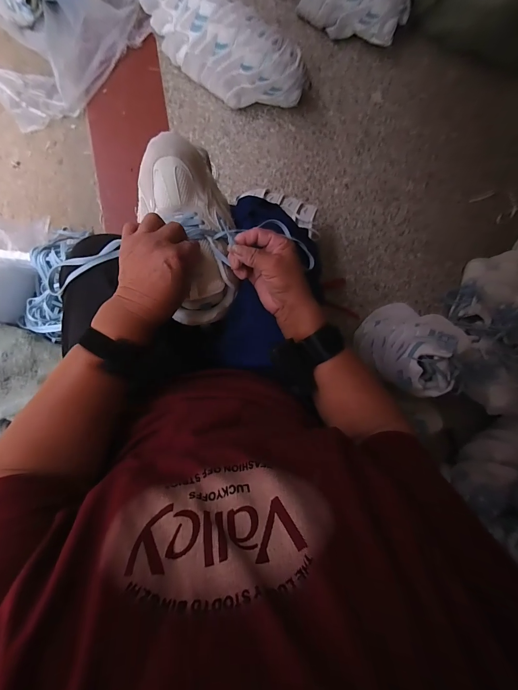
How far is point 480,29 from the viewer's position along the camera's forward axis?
84.8 centimetres

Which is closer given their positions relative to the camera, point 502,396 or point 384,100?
point 502,396

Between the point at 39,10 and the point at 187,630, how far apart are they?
1.335 metres

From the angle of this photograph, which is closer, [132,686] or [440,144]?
[132,686]

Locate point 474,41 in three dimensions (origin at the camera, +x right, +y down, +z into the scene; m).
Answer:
(0.668, -0.941, 0.897)

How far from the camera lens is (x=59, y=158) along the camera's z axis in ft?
2.682

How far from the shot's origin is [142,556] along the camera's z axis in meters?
0.180

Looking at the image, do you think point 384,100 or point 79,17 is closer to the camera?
point 79,17

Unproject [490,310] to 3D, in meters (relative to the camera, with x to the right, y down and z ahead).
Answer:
(0.587, -0.087, 0.733)

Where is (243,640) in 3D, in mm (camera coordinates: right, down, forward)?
(-8, 157, 154)

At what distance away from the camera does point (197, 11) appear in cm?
69.7

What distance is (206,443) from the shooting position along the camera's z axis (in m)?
0.272

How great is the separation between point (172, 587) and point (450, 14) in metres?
1.413

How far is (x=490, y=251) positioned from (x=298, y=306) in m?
0.847

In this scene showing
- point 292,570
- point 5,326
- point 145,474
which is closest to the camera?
point 292,570

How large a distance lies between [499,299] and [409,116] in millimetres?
647

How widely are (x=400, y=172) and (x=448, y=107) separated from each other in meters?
0.290

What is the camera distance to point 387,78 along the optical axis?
88.8cm

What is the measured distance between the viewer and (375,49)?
0.879 meters

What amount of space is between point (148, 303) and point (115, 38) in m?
0.937

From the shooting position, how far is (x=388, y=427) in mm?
312

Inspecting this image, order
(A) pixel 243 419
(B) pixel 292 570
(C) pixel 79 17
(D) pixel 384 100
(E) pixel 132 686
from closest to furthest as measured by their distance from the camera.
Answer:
(E) pixel 132 686
(B) pixel 292 570
(A) pixel 243 419
(C) pixel 79 17
(D) pixel 384 100

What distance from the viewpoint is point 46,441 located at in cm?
27.0
